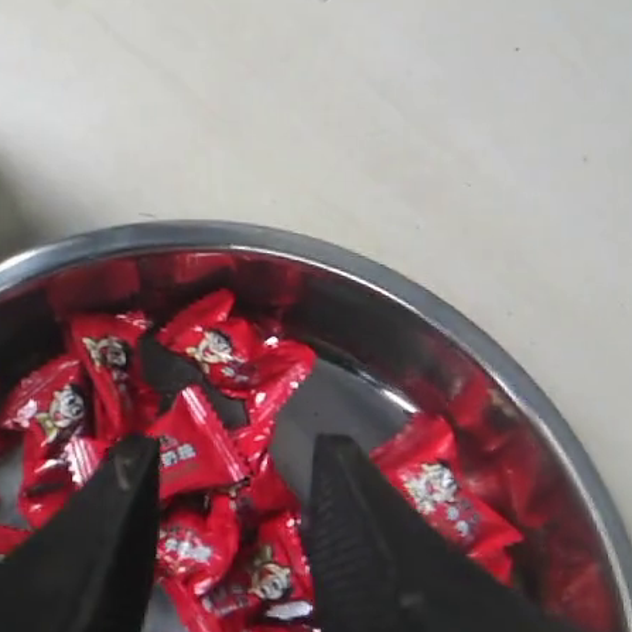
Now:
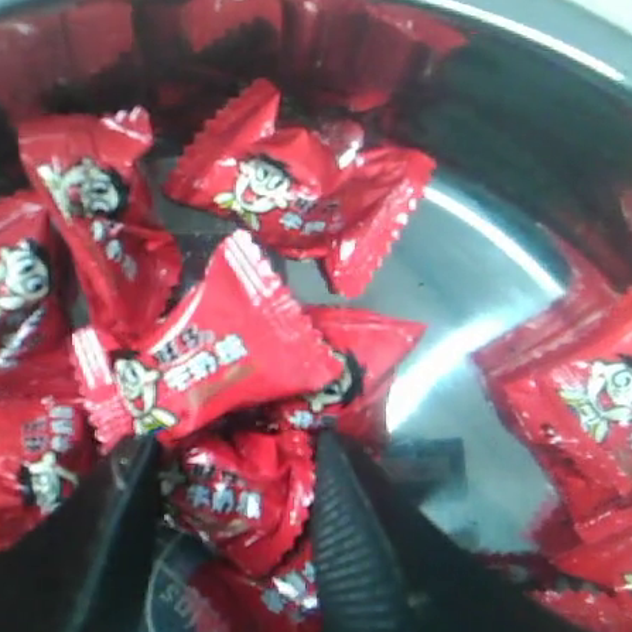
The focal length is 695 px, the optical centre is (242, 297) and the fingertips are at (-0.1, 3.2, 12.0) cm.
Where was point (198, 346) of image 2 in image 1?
[167, 447]
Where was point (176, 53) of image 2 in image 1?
[164, 278]
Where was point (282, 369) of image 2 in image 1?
[216, 465]
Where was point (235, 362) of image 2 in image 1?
[188, 459]
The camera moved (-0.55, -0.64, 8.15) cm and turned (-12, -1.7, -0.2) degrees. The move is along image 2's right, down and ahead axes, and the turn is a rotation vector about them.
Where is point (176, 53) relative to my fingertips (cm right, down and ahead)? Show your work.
Match in image 1: (164, 278)
Lens distortion: small
Without the rotation = (164, 278) rotated by (12, 1.7, 0.2) degrees = (183, 129)
Parallax in y = 129 - 53 = 76 px
Pixels from centre = 129 - 297 = -168 px
Depth = (focal length * move down - pixels from centre * move ahead) / parallax = (695 * (-0.64) - (-168) * 8.15) / 76 = (-444.8 - (-1369.2)) / 76 = 924.4 / 76 = 12.2 cm
Right of the camera = (x - centre x) * depth / focal length = (176 - 242) * 12.2 / 695 = -1.2 cm
Down from the camera = (y - centre y) * depth / focal length = (53 - 297) * 12.2 / 695 = -4.3 cm
From the fingertips = (right, down, depth) - fingertips = (-1.2, -4.3, 12.2) - (-0.1, 3.2, 12.0) = (-1.1, -7.5, 0.2) cm
Between the fingers? no
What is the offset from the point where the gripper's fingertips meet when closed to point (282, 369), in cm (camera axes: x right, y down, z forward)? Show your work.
Match in image 1: (216, 465)
Lens distortion: small
Without the rotation = (216, 465) rotated by (12, 1.7, 0.2) degrees = (237, 316)
Parallax in y = 316 - 369 = -53 px
Pixels from centre = 316 - 297 = 19 px
Depth = (focal length * move down - pixels from centre * move ahead) / parallax = (695 * (-0.64) - 19 * 8.15) / (-53) = (-444.8 - 154.85) / (-53) = -599.65 / (-53) = 11.3 cm
Right of the camera = (x - centre x) * depth / focal length = (282 - 242) * 11.3 / 695 = 0.7 cm
Down from the camera = (y - centre y) * depth / focal length = (369 - 297) * 11.3 / 695 = 1.2 cm
From the fingertips = (right, down, depth) - fingertips = (0.7, 1.2, 11.3) - (-0.1, 3.2, 12.0) = (0.8, -2.0, -0.7) cm
Between the fingers? no
